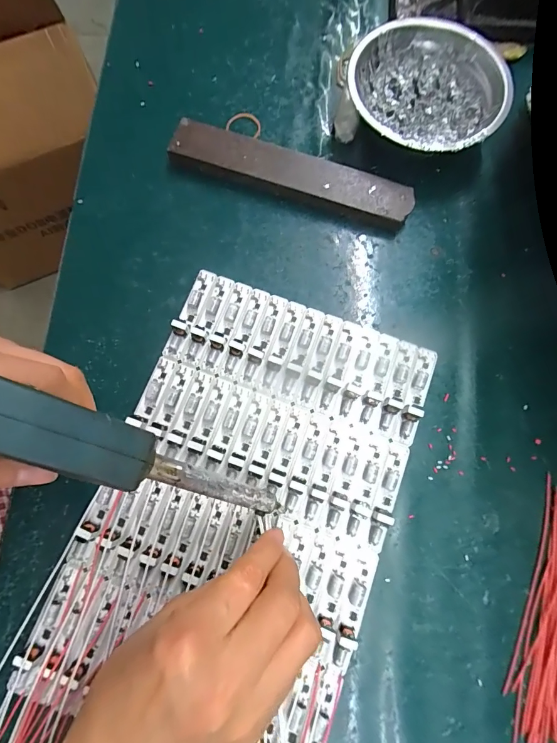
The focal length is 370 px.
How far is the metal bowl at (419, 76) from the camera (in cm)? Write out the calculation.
Edges: (347, 84), (513, 84)
Real span ≈ 14.2 cm
Apparent span = 513 - 347 = 166 px
Depth = focal length * real span / apparent span = 370 * 14.2 / 166 = 31.7 cm
